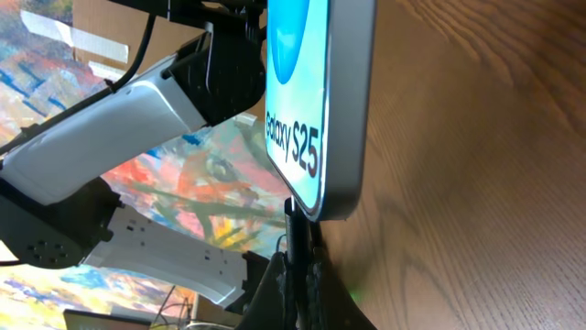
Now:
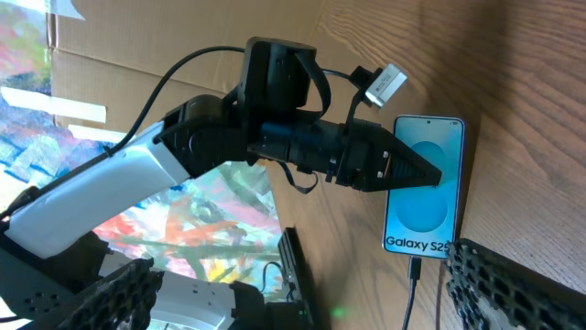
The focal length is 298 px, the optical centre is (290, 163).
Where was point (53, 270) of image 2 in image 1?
[56, 219]
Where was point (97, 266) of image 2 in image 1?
[106, 219]
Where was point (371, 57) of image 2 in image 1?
[436, 22]
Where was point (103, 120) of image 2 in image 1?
[124, 60]
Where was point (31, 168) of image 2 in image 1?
[49, 102]
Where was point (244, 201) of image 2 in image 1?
[261, 164]
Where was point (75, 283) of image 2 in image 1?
[81, 235]
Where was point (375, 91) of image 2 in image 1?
moved
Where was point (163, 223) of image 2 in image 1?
[176, 175]
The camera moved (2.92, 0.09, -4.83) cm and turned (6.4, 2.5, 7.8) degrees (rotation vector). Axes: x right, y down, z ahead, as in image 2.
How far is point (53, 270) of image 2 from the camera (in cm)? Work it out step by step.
In image 1: (56, 219)
Lens distortion: small
Without the rotation = (56, 219) rotated by (-6.4, -2.5, -7.8) degrees = (38, 292)
Disparity in y = 292 − 270 = 22 px
Pixels from centre = 292 − 163 = 129 px
Depth = (focal length × move down − pixels from centre × move ahead) ÷ disparity = (298 × 0.09 − 129 × (-4.83)) ÷ 22 = (26.82 − (-623.07)) ÷ 22 = 649.89 ÷ 22 = 29.5 cm
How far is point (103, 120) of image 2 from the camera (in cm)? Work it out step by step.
In image 1: (124, 60)
Lens distortion: small
Without the rotation = (124, 60) rotated by (-6.4, -2.5, -7.8) degrees = (101, 118)
Disparity in x = 101 − 103 = -2 px, too small to triangulate
Depth ≈ 81.6 cm
